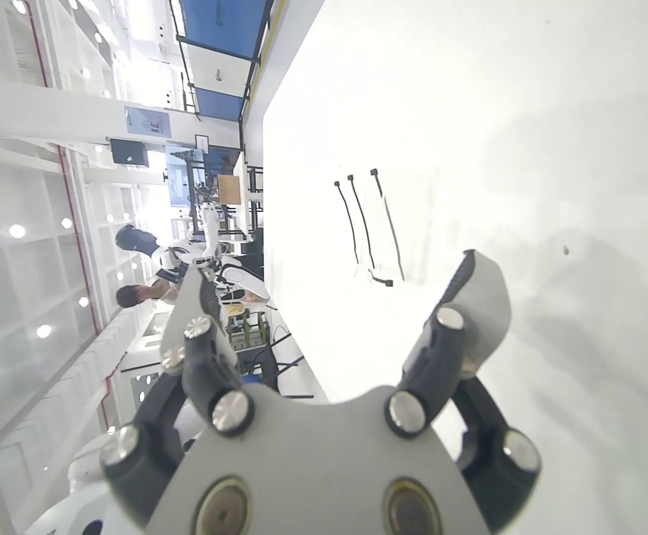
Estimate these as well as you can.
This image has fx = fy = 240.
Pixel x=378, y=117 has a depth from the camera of 0.23 metres.
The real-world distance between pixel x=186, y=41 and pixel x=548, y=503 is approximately 4.40 metres.
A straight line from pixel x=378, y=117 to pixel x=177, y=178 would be 5.27 metres long.
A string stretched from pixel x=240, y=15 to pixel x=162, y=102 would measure 3.56 metres.
